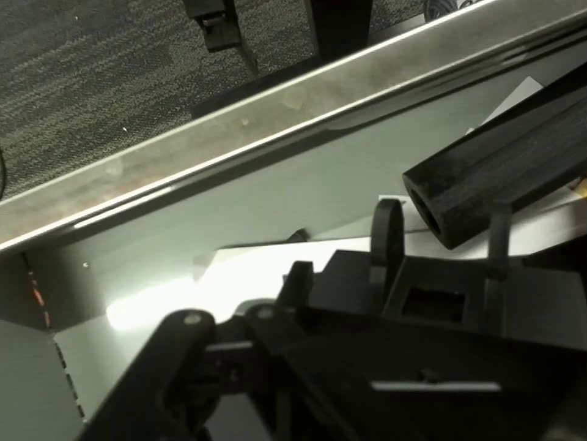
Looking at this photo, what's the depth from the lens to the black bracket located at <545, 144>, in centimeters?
The camera is 18.0 centimeters from the black bracket located at <545, 144>.

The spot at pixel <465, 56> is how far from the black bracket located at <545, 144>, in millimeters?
61 millimeters or so.

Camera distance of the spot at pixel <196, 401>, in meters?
Depth: 0.099 meters.

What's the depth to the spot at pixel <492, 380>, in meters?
It's about 0.099 meters away.

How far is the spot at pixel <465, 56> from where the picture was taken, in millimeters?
It's about 146 millimeters away.

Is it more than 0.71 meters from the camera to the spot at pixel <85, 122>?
yes

